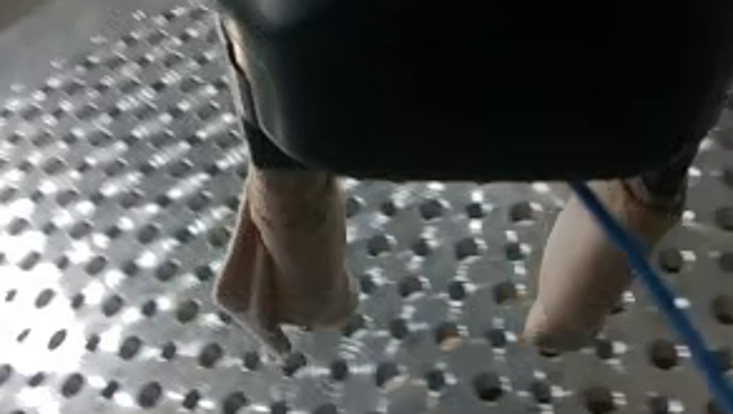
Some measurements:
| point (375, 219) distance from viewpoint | 23.8 cm |
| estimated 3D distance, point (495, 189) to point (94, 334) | 13.4 cm |
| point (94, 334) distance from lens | 24.4 cm |
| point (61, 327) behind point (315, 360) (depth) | 3.6 cm |
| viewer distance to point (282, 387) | 21.1 cm |
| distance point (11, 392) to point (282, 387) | 9.0 cm |
